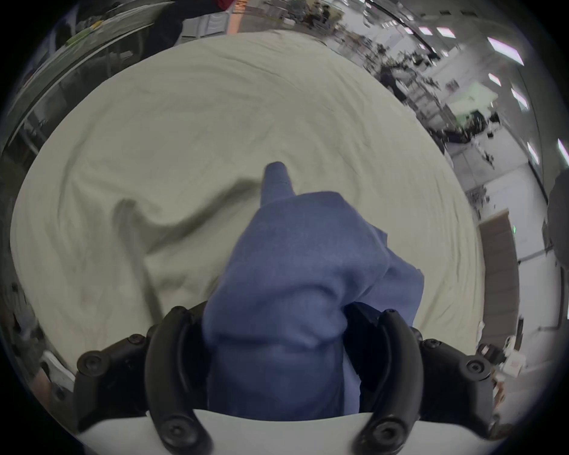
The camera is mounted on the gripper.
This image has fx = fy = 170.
Check whether pixel column 364, row 86 lies at a greater depth than pixel column 403, row 101. (Y/N) N.
Am I right that pixel column 397, row 118 is closer to the camera than pixel column 414, row 107, or not? (Y/N) Y.
What is the depth value of pixel column 431, row 192? A rough figure will do. Reply in plain English. Roughly 30 centimetres from the viewpoint.
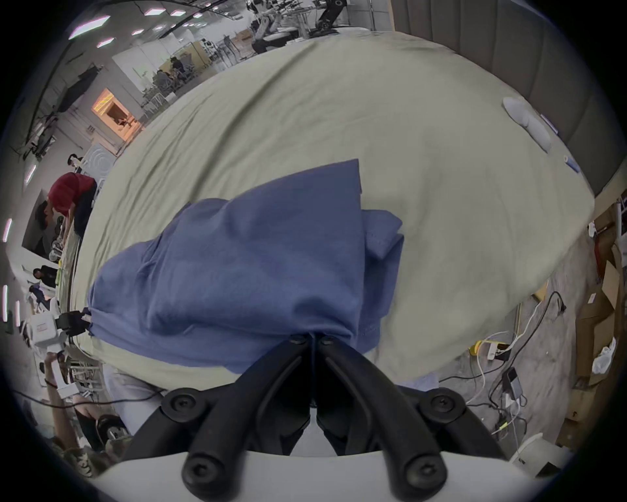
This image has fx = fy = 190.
Check whether pixel column 206, row 370 lies at a greater depth than pixel column 271, row 177. (Y/N) N.
What is the depth value of pixel column 415, row 143? A rough figure will do. Reply in plain English. Roughly 15 centimetres from the viewpoint.
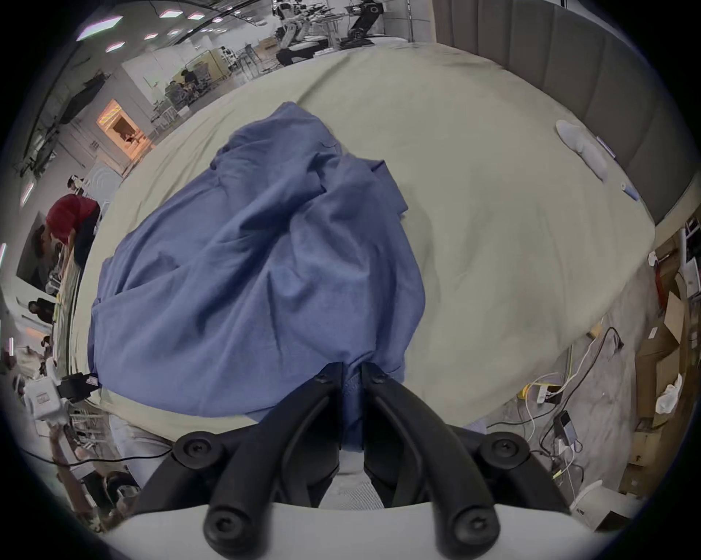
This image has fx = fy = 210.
Check whether pixel column 266, row 110 lies at a greater depth than pixel column 267, row 311. (Y/N) Y.
What is the depth value of pixel column 478, row 139? A rough figure will do. Reply in plain English. Roughly 18 centimetres from the viewpoint.
